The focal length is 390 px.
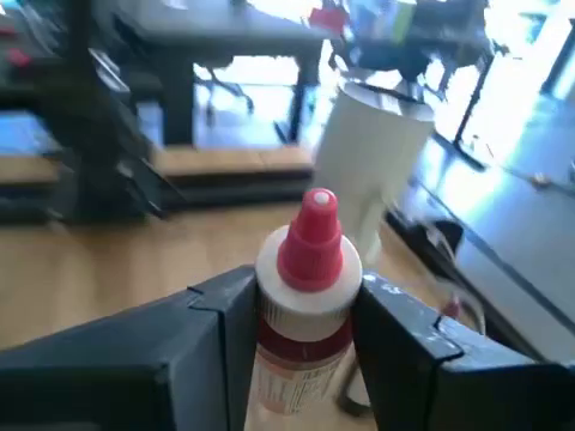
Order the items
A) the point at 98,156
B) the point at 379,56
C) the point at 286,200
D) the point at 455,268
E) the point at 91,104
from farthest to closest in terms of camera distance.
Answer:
1. the point at 379,56
2. the point at 286,200
3. the point at 455,268
4. the point at 98,156
5. the point at 91,104

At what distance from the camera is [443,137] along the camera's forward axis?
3.20 m

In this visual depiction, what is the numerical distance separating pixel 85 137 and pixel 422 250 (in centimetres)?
41.1

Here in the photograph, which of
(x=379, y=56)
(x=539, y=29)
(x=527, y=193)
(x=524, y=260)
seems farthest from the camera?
(x=539, y=29)

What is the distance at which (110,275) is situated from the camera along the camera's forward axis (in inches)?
15.39

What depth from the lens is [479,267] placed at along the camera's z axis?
75.43 inches

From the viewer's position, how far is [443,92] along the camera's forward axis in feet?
11.21

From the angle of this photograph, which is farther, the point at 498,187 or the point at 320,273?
the point at 498,187

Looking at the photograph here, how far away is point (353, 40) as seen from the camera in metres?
2.16

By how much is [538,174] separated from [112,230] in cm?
312.9

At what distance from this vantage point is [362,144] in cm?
36.9

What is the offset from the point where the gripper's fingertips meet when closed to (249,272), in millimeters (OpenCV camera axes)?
(-16, -4, -8)

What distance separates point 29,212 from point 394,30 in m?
2.12

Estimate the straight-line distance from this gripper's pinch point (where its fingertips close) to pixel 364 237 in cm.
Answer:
33.3

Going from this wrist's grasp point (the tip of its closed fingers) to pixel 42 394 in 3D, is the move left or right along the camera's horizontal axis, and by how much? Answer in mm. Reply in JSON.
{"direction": "left", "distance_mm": 28}

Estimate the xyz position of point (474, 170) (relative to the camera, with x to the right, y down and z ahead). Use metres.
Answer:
(1.310, -0.315, 2.772)

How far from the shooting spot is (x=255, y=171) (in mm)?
570

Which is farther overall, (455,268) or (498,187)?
(498,187)

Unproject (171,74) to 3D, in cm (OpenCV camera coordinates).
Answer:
(-21.7, -26.5, 72.1)

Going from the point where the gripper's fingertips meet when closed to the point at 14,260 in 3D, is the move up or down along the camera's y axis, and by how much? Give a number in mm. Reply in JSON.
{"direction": "down", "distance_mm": 27}

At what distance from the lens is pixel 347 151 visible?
1.245 ft

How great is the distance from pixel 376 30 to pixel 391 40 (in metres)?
0.09

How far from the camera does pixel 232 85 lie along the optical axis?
10.903ft

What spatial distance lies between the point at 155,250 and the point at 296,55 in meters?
0.63

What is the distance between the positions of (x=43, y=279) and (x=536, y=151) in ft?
11.90

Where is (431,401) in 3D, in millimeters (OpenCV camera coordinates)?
(23, 29, 62)

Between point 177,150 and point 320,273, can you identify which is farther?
point 177,150
